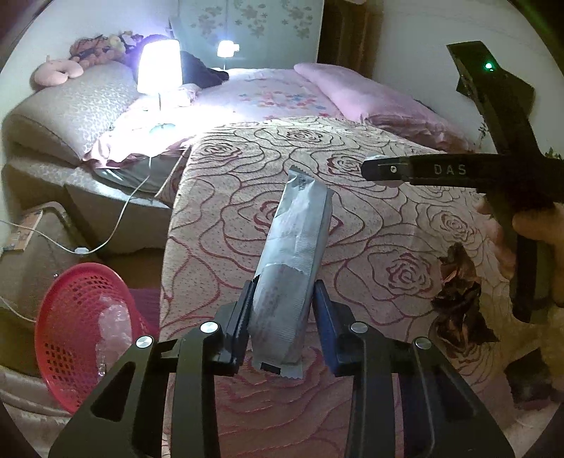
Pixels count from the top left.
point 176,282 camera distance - 5.8 inches.
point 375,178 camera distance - 6.1 inches.
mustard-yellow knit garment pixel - Mustard-yellow knit garment not found.
